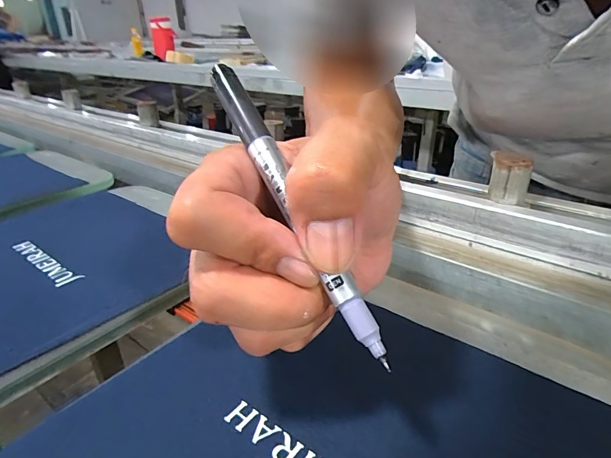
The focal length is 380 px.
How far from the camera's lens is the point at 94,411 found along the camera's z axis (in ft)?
0.526

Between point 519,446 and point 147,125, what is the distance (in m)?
0.516

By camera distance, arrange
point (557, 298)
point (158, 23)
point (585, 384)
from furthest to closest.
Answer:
point (158, 23) → point (557, 298) → point (585, 384)

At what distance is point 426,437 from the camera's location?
148 millimetres

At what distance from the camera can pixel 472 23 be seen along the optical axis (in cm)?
22.9

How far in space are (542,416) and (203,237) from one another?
149 millimetres

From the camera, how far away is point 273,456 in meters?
0.143

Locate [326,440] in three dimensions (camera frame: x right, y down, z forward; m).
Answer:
(0.008, 0.081, 0.147)

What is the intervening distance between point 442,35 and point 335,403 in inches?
9.44

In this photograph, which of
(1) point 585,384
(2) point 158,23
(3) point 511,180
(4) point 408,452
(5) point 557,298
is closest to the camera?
(4) point 408,452

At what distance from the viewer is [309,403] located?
161mm

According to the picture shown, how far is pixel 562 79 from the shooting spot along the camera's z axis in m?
0.241

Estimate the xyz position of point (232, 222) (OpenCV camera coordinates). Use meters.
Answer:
(-0.023, -0.002, 0.122)

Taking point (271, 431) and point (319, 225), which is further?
point (271, 431)

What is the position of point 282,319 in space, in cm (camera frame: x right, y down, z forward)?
(-0.8, 3.0, 12.8)

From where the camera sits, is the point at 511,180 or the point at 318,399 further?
the point at 511,180

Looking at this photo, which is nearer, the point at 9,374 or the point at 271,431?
the point at 271,431

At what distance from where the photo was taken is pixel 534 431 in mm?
147

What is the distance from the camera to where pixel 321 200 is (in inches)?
4.61

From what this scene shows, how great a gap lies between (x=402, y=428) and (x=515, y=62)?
0.224m

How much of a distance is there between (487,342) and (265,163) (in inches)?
5.66

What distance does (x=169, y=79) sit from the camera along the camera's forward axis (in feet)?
6.253
